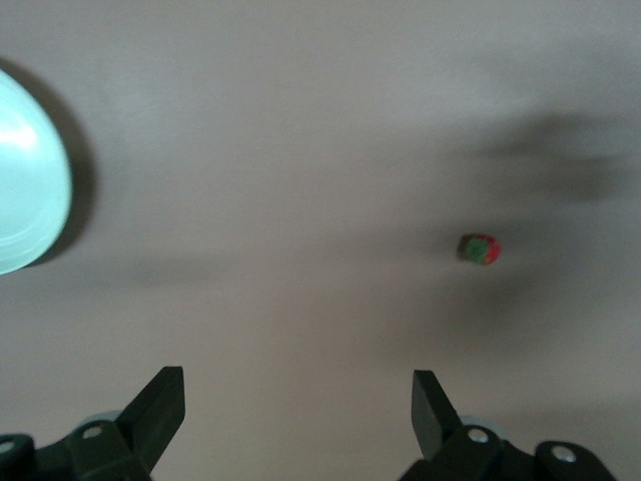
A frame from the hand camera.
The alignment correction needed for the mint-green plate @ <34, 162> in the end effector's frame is 252 mm left and 120 mm up.
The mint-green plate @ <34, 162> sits 340 mm from the gripper's fingertips.
